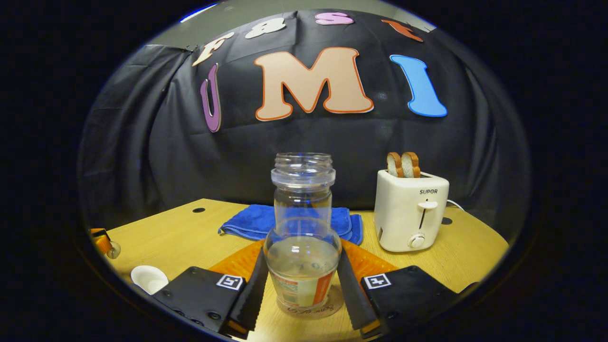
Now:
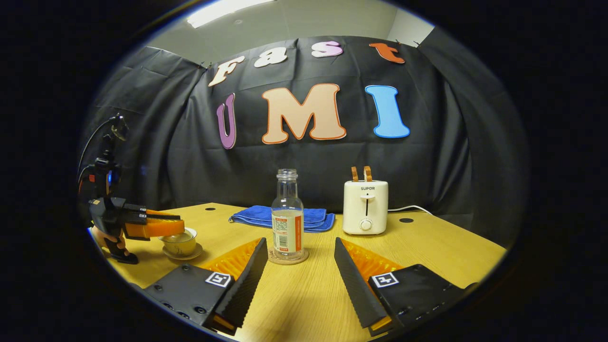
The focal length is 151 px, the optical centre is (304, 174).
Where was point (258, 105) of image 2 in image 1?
[249, 74]
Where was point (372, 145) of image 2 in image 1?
[406, 123]
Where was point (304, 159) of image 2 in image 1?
[316, 140]
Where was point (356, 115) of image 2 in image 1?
[383, 85]
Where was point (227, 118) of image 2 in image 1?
[210, 94]
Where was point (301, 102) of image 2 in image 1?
[309, 67]
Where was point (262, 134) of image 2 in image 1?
[256, 108]
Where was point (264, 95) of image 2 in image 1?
[257, 61]
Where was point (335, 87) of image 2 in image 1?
[353, 51]
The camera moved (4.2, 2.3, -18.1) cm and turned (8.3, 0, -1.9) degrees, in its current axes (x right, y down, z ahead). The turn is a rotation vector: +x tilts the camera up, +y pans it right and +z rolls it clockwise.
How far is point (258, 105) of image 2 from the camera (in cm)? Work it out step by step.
Match in image 1: (249, 74)
Lens distortion: too large to triangulate
Depth by eye ≈ 67.8 cm
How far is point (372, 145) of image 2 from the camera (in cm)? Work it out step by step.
Match in image 1: (406, 123)
Lens distortion: too large to triangulate
Depth by eye ≈ 56.4 cm
